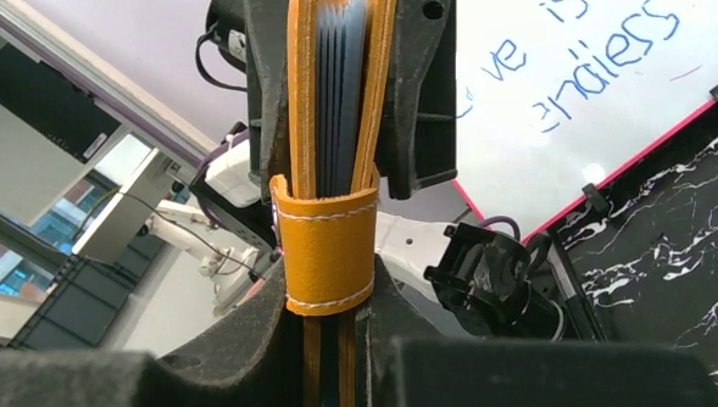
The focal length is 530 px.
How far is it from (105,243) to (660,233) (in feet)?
2.871

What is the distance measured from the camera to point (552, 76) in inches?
23.36

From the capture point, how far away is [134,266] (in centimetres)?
274.7

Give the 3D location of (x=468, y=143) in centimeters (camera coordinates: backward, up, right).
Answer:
(-65.4, 7.5, 13.6)

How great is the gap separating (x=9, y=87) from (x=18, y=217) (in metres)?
2.317

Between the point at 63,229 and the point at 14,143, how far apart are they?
24.55 inches

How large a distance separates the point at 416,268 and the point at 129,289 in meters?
2.483

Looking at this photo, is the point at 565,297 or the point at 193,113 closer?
the point at 565,297

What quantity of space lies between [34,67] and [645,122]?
0.865m

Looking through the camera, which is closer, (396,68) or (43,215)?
(396,68)

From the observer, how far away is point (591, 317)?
0.497m

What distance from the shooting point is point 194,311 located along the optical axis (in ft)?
9.197

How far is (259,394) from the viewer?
61 millimetres

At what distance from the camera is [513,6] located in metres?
0.613

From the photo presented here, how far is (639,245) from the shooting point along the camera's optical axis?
509 mm

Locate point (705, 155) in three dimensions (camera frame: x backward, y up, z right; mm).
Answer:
(-514, 47, 341)

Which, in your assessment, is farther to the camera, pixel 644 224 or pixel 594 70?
pixel 594 70

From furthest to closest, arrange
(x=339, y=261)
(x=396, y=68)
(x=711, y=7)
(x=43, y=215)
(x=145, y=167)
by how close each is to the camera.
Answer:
(x=43, y=215) > (x=145, y=167) > (x=711, y=7) > (x=396, y=68) > (x=339, y=261)

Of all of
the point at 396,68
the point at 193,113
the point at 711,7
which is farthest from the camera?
the point at 193,113

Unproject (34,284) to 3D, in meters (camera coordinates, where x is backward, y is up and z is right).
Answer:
(-2.678, -0.413, -1.650)

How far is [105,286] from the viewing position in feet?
8.350

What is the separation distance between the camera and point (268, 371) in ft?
0.233

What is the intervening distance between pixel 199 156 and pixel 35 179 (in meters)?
2.735
